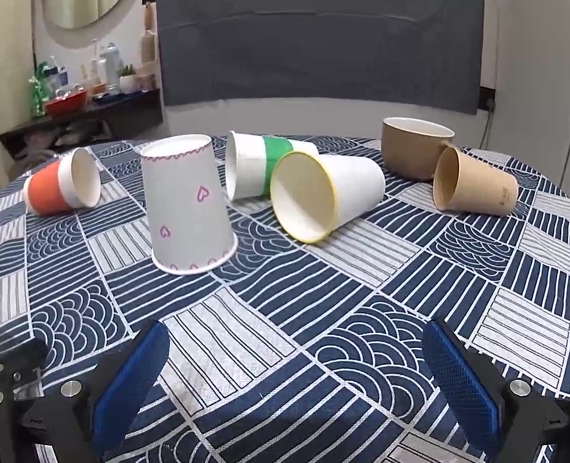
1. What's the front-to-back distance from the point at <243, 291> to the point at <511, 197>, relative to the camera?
around 6.3 cm
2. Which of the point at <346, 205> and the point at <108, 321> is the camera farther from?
the point at <346, 205>
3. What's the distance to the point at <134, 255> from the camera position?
around 25.3 cm
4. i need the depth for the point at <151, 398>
around 14.0 cm
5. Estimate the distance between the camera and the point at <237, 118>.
around 108.0 cm
